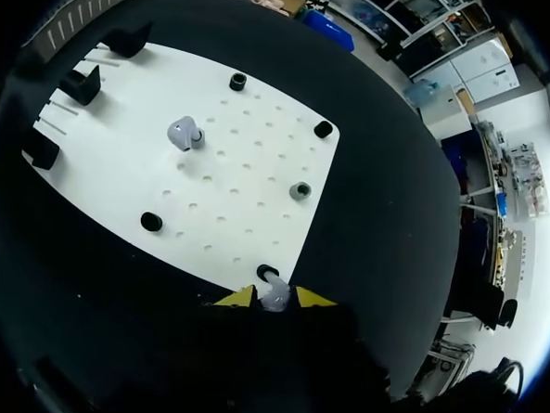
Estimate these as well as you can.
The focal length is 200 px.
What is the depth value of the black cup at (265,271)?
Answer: 12cm.
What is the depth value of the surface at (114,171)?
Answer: 10cm.
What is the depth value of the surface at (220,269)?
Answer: 12cm.
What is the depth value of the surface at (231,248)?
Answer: 12cm.
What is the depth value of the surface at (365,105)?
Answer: 20cm.
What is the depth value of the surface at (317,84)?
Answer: 18cm.
